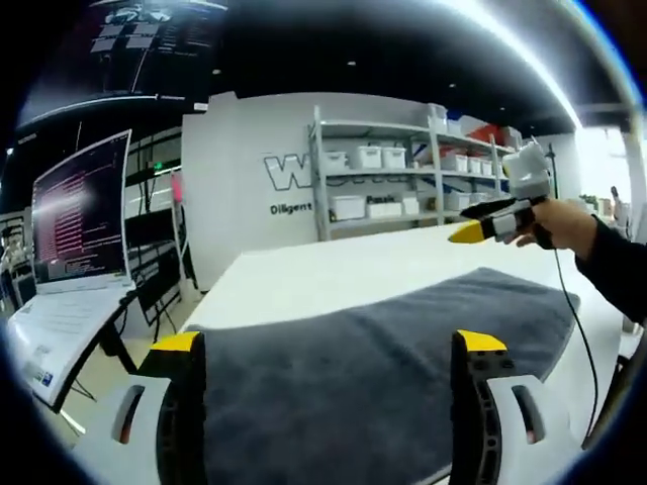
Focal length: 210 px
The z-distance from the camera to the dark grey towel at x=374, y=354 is 25.8cm.
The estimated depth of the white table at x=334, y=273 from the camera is 61.6cm.
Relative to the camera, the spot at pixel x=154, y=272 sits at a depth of 161.2cm.
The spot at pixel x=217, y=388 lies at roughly 19.7cm from the camera.
